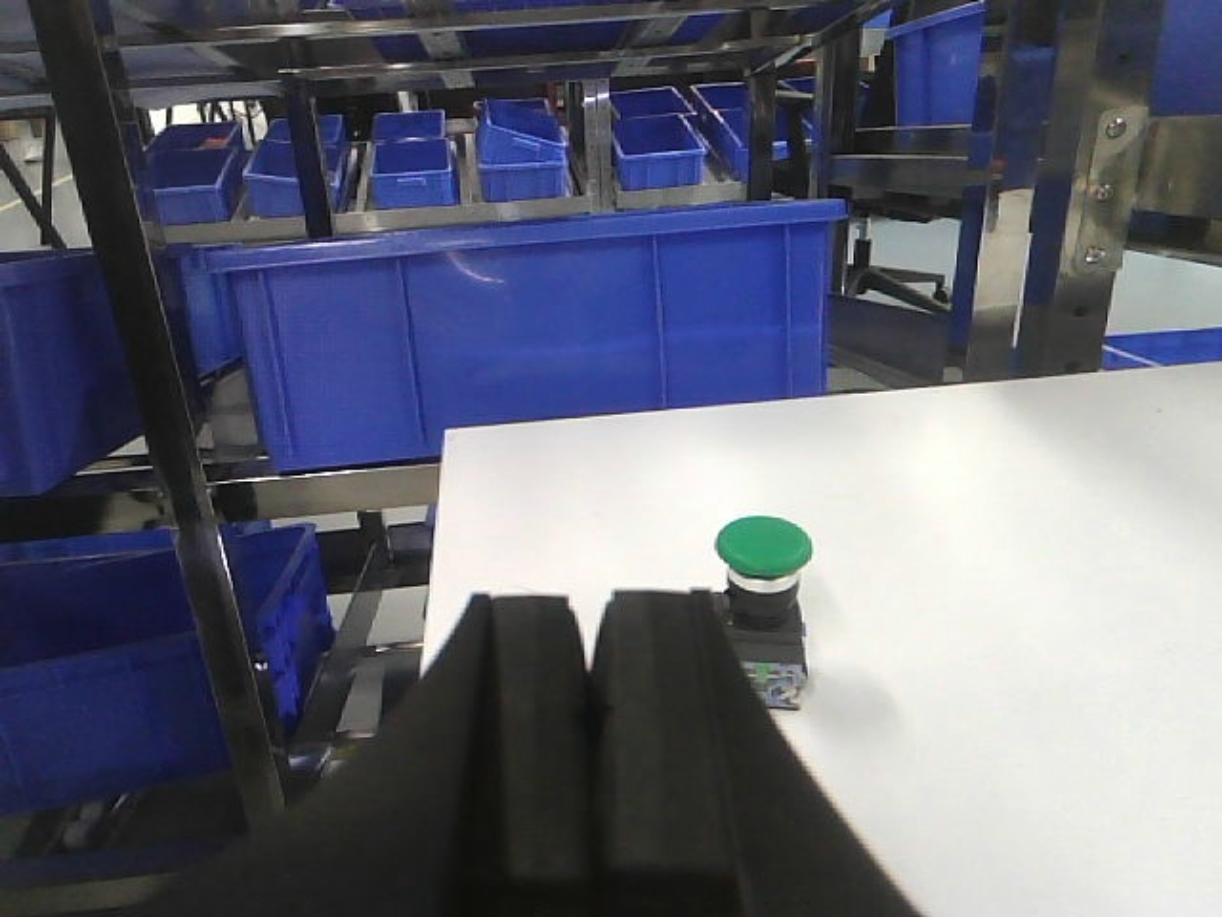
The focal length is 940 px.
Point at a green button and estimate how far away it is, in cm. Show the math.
Location: (757, 545)
Edge pixels: (716, 547), (812, 547)
Span in pixels = 812 - 716 = 96 px
Physical span ~ 3.6 cm
Depth = focal length * physical span / span in pixels = 940 * 3.6 / 96 = 35.2 cm
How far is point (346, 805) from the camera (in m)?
0.074
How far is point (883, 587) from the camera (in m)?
0.450
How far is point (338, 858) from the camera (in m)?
0.067
